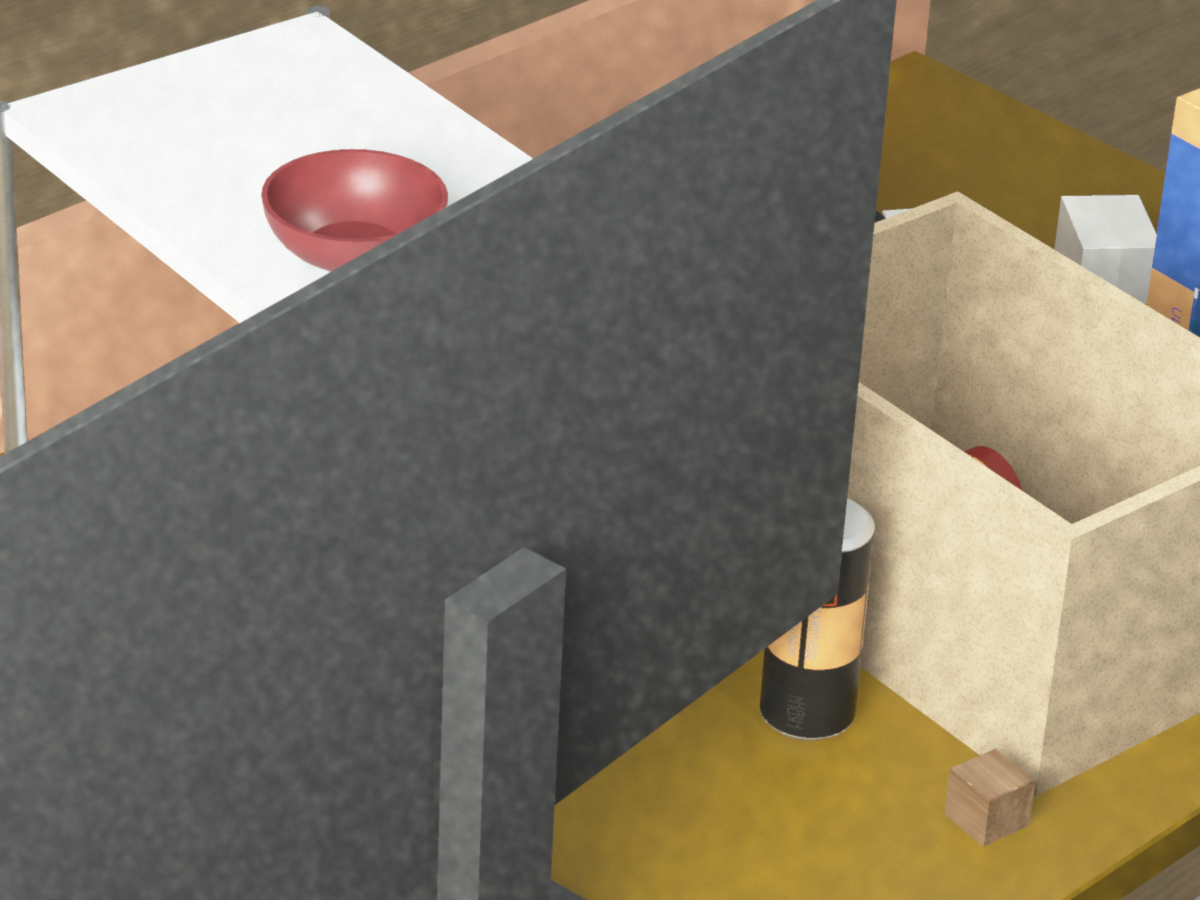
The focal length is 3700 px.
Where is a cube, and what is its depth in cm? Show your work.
Location: (989, 797)
Endpoints: (954, 767), (1025, 826)
Span in the image = √((1025 - 954)² + (826 - 767)²) = 92 px
Physical span ≈ 5.1 cm
Distance from the camera = focal length · physical span / span in the image = 3700 · 5.1 / 92 = 205.1 cm
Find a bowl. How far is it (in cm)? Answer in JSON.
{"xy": [347, 202], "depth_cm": 188.3}
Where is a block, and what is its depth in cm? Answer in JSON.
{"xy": [1109, 239], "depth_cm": 241.9}
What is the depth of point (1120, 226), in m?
2.434
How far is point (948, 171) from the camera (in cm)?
257.6
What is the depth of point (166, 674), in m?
1.509
